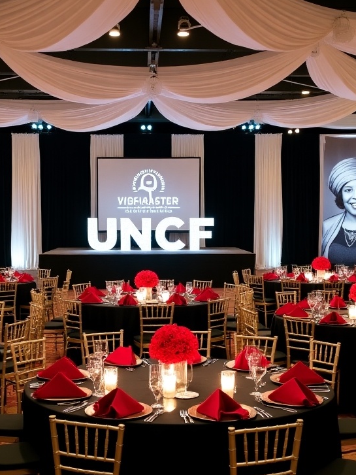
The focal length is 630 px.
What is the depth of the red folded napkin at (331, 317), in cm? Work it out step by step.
Edges: (319, 321), (347, 323)
Real size: about 27.9 cm
Apparent size = sqrt((347 - 319)^2 + (323 - 321)^2) = 28 px
Depth = focal length * real size / apparent size = 630 * 27.9 / 28 = 627.8 cm
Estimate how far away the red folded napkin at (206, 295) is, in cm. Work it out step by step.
Edges: (193, 299), (218, 294)
Real size: about 32.6 cm
Apparent size = sqrt((218 - 193)^2 + (299 - 294)^2) = 25 px
Depth = focal length * real size / apparent size = 630 * 32.6 / 25 = 821.5 cm
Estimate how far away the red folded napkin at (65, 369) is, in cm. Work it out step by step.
Edges: (37, 374), (88, 375)
Real size: about 32.8 cm
Apparent size = sqrt((88 - 37)^2 + (375 - 374)^2) = 51 px
Depth = focal length * real size / apparent size = 630 * 32.8 / 51 = 405.2 cm
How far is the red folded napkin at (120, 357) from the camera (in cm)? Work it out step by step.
Edges: (104, 359), (140, 360)
Real size: about 25.6 cm
Apparent size = sqrt((140 - 104)^2 + (360 - 359)^2) = 36 px
Depth = focal length * real size / apparent size = 630 * 25.6 / 36 = 448.0 cm
